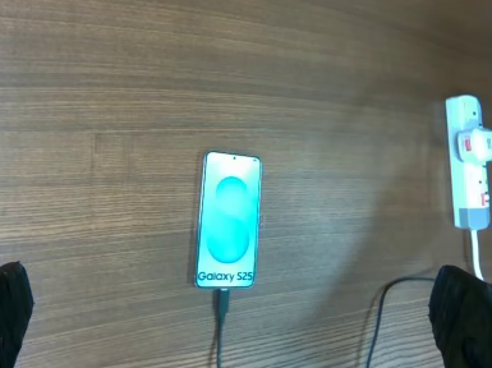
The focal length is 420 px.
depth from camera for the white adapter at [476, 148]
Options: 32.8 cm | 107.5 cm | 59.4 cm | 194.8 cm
59.4 cm
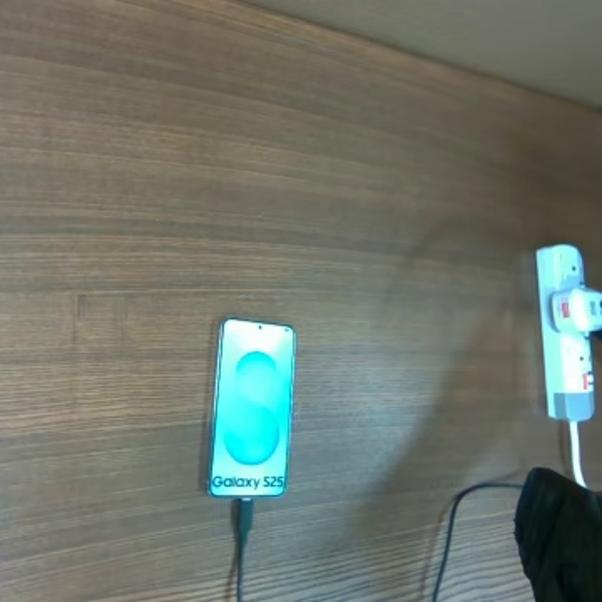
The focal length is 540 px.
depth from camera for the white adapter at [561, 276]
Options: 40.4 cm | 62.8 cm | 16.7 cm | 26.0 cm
62.8 cm
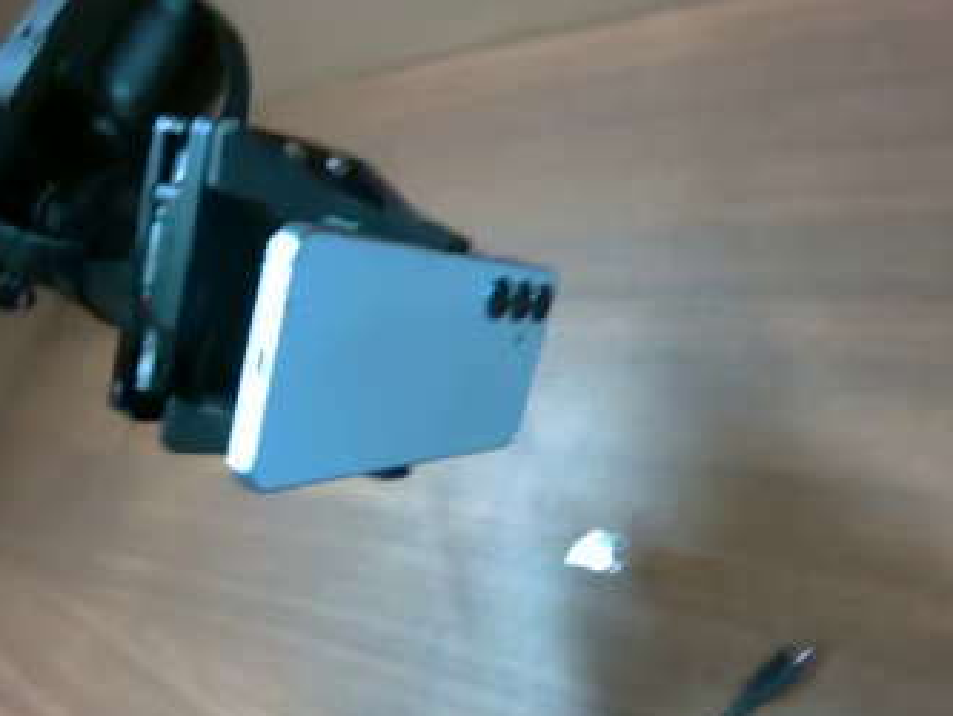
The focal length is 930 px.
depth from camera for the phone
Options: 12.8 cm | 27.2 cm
27.2 cm
